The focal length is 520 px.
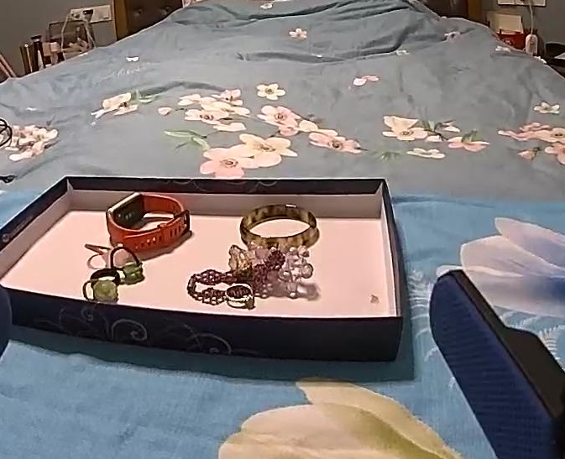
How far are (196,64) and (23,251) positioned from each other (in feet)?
3.035

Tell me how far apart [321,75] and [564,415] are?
126.4cm

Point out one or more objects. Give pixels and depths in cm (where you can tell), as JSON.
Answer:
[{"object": "pale crystal bracelet", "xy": [285, 272]}, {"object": "orange-red smartwatch", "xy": [149, 221]}, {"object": "dark beaded bracelet", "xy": [219, 280]}, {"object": "shallow navy tray", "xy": [214, 333], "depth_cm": 28.9}, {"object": "bed", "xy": [299, 78], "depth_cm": 117.1}, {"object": "gold-green bangle", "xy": [278, 227]}]

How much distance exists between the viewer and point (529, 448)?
0.245 feet

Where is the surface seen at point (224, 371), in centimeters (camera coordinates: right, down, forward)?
(-3.1, 8.1, 28.6)

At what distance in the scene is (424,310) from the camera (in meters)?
0.325

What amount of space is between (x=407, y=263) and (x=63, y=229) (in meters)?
0.295

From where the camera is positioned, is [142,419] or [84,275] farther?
[84,275]

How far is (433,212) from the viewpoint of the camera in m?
0.429

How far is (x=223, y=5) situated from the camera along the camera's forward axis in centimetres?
202.6

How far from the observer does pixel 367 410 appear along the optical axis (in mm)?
254

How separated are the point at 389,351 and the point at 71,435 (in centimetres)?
17.6

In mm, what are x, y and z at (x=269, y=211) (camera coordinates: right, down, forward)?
(-11, -15, 443)

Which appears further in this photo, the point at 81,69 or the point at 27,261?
the point at 81,69

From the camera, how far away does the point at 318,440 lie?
0.783 ft

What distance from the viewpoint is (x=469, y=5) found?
2.080 m

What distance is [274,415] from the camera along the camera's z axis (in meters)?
0.255
